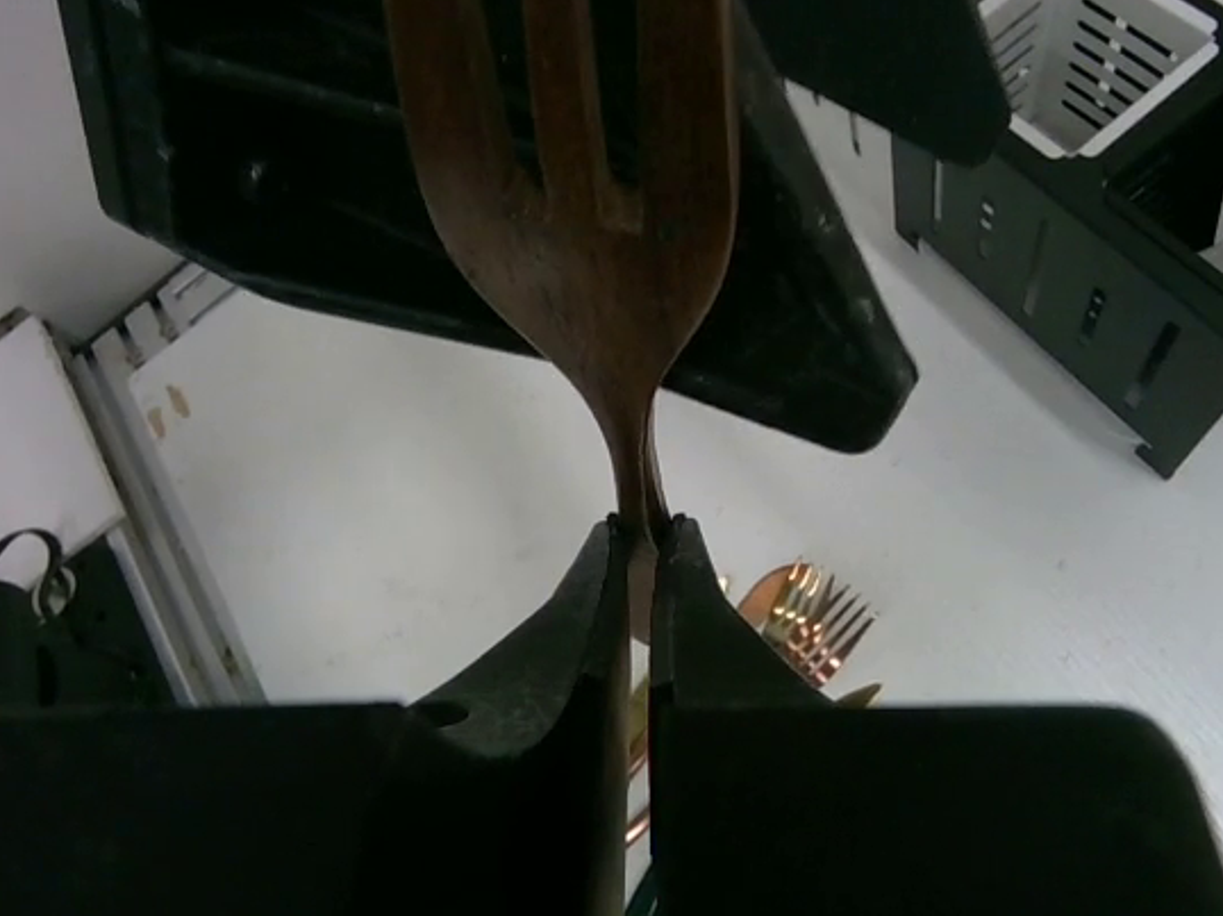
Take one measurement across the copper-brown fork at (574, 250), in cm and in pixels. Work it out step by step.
Actual span ≈ 3.2 cm
Edges: (453, 261), (732, 238)
Span in pixels = √((732 − 453)² + (261 − 238)²) = 280 px
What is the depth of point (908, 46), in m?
0.161
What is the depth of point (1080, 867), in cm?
3.0
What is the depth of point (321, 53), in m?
0.090
